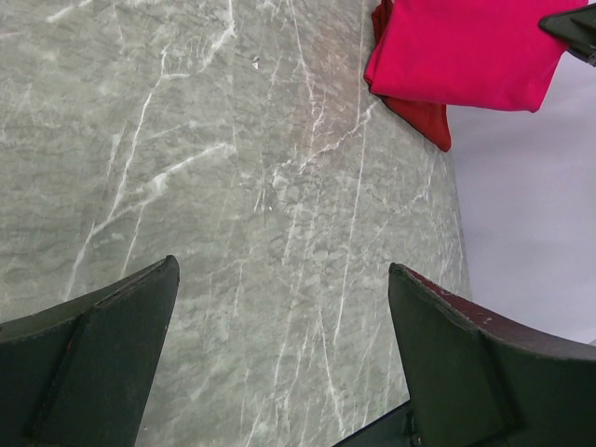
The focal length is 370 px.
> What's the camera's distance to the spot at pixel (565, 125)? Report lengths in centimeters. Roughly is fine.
72 cm
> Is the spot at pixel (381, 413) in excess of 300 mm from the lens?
yep
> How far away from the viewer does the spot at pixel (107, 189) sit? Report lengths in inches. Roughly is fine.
10 in
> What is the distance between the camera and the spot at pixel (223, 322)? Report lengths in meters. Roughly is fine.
0.31 m
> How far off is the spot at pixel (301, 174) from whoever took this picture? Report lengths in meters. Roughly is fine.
0.42 m
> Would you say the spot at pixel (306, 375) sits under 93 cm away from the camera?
yep
